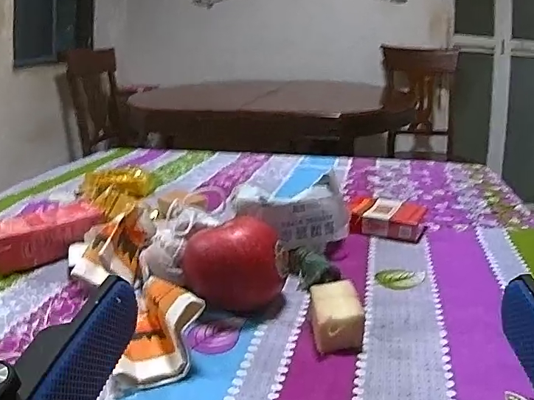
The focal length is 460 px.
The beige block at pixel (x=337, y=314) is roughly 3.5 centimetres across.
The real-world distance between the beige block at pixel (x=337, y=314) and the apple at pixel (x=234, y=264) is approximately 8.3 centimetres.
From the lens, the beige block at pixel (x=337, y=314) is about 28.5 centimetres away.
